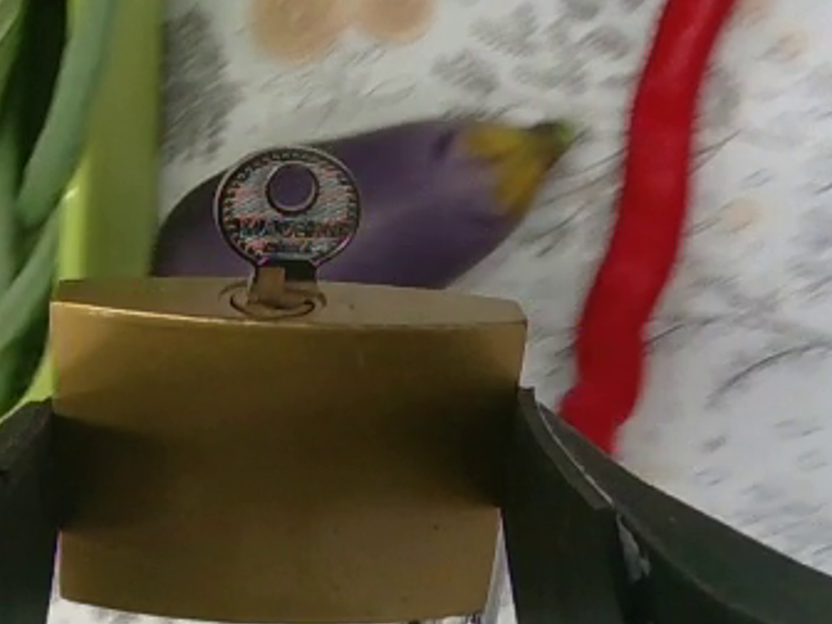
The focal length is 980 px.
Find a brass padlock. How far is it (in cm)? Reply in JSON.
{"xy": [283, 442], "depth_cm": 13.5}
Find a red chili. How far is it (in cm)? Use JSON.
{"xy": [652, 206], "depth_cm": 30.8}
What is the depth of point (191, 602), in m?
0.142
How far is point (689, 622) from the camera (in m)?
0.076
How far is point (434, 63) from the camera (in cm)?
35.3
